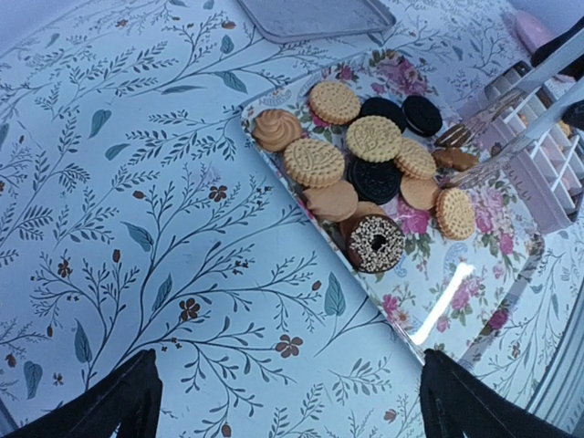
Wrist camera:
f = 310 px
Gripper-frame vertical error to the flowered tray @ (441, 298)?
8.1 centimeters down.

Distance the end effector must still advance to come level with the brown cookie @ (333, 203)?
14.4 centimeters.

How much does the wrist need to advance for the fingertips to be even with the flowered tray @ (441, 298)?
12.3 centimeters.

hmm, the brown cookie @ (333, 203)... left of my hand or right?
Right.

